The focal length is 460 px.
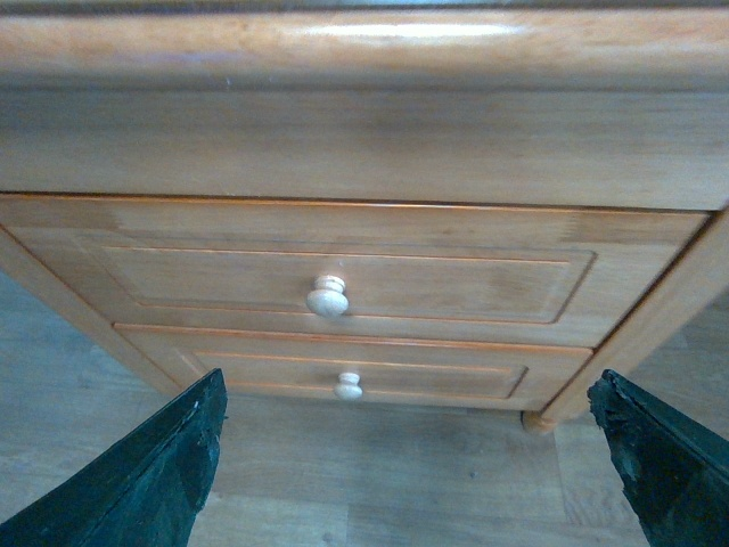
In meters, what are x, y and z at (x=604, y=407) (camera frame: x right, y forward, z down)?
(0.051, 0.096, 0.027)

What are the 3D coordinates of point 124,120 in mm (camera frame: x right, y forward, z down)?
(-97, 181, -64)

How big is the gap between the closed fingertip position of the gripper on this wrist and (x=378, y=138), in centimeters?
11.0

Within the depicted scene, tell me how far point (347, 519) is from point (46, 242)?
409 mm

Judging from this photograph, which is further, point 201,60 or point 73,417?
point 73,417

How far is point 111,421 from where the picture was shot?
22.87 inches

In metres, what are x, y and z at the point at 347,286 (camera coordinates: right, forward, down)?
(-0.010, 0.274, 0.005)

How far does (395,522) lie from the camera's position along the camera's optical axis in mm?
496

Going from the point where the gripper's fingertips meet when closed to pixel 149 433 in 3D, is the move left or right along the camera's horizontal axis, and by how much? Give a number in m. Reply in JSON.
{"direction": "left", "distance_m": 0.044}

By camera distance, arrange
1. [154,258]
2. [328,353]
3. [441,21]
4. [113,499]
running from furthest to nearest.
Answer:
[328,353]
[154,258]
[441,21]
[113,499]

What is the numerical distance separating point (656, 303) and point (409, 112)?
19.6 cm

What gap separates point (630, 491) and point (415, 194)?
0.143 meters

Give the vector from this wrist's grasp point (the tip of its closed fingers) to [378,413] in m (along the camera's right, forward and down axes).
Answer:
(0.009, 0.465, 0.145)

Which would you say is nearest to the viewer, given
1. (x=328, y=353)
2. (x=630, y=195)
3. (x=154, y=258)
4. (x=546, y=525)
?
(x=630, y=195)

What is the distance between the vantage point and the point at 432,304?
0.284 m

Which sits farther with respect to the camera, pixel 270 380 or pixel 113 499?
pixel 270 380

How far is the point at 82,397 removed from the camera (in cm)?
60.1

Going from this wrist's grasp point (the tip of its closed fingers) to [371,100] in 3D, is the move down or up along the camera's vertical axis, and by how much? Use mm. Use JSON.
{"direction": "up", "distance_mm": 87}

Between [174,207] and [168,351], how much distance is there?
20.6 centimetres

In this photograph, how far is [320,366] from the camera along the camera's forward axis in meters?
0.389

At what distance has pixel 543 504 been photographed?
49.9cm

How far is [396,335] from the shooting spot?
12.80 inches

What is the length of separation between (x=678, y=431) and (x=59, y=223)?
0.940ft

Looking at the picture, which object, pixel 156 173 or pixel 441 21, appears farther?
pixel 156 173

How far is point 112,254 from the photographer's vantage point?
0.270m

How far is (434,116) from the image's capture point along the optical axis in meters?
0.168
